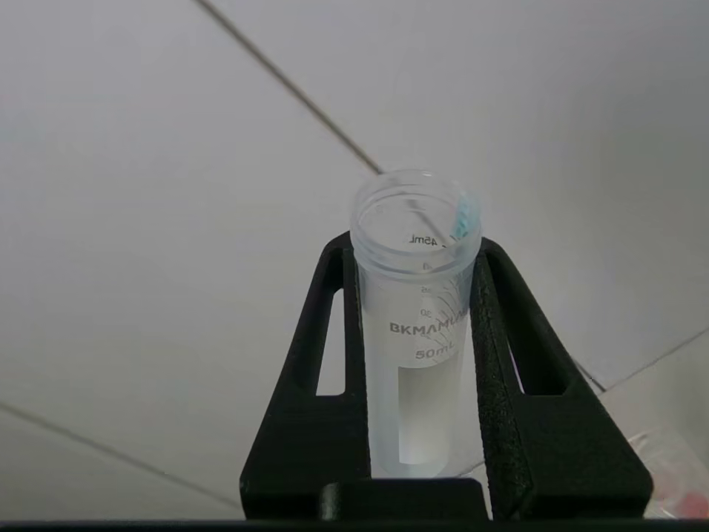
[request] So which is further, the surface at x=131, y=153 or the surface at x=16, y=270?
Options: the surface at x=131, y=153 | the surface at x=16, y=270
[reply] the surface at x=16, y=270
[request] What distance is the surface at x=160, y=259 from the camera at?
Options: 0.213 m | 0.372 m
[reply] 0.372 m
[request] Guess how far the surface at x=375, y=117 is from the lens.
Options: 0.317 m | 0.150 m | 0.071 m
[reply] 0.317 m
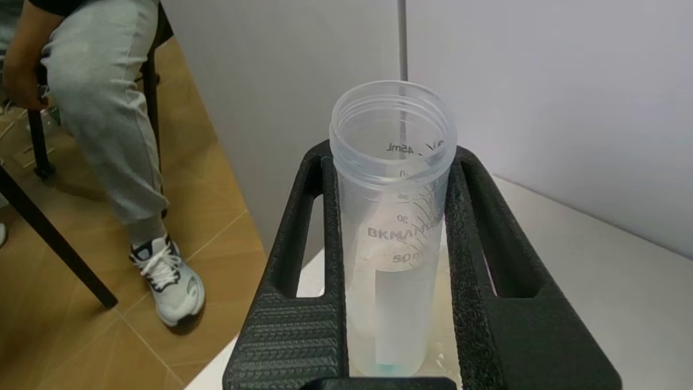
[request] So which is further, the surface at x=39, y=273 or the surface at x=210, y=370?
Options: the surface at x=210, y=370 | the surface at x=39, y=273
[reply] the surface at x=39, y=273
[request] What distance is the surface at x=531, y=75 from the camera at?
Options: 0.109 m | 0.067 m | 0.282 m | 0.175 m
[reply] 0.282 m
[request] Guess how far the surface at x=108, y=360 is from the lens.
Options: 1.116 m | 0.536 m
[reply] 1.116 m
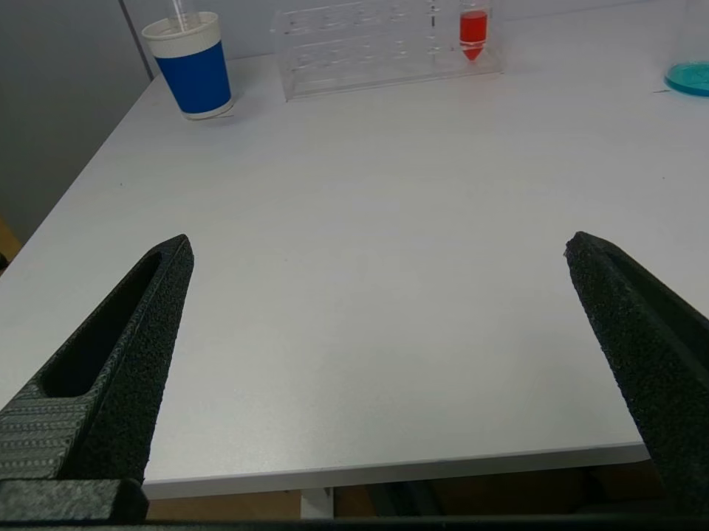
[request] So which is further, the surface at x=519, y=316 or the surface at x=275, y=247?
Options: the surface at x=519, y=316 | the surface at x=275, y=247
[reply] the surface at x=275, y=247
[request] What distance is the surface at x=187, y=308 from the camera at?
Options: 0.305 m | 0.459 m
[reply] 0.305 m
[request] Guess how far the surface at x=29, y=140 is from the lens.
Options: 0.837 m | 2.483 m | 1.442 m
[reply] 0.837 m
